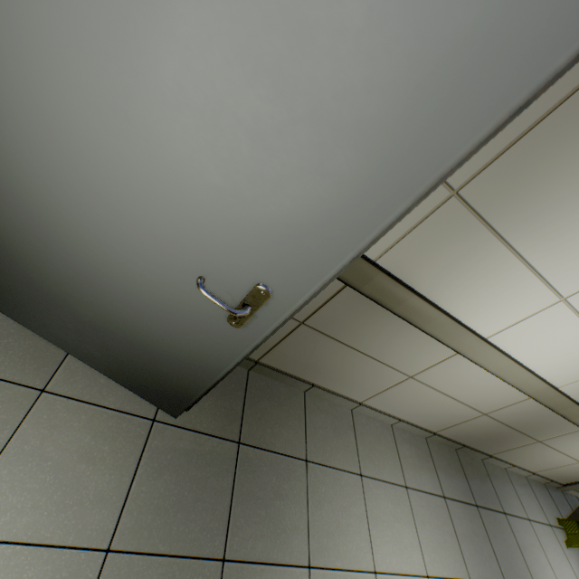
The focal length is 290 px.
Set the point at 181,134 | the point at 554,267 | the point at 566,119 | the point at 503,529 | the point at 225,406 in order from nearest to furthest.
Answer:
the point at 181,134 < the point at 566,119 < the point at 554,267 < the point at 225,406 < the point at 503,529

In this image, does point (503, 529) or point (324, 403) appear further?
point (503, 529)

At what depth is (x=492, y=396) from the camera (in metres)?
2.29

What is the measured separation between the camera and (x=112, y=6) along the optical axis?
24.1 inches

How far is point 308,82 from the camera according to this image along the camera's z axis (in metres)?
0.61

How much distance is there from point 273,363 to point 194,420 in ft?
2.02

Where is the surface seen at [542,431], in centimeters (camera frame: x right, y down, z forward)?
(238, 134, 273)

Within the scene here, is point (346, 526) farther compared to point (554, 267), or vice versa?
point (346, 526)

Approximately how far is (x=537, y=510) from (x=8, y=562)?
4.70m

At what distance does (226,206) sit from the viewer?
80 cm

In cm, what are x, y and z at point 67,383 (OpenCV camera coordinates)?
(-105, 44, 136)

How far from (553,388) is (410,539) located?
1.48 m

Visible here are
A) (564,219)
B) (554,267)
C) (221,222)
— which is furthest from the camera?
(554,267)

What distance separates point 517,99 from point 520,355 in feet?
6.33

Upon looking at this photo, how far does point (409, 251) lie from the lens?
1359mm

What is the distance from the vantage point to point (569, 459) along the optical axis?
10.6ft

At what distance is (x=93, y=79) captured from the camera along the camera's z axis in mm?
698

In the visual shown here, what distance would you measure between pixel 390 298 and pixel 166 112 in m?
1.24

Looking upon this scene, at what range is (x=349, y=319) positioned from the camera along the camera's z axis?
1694mm

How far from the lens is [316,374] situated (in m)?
2.10

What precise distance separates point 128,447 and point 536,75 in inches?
72.8

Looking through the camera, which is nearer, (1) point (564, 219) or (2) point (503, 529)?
(1) point (564, 219)

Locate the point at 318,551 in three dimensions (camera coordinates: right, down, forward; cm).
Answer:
(16, 144, 159)
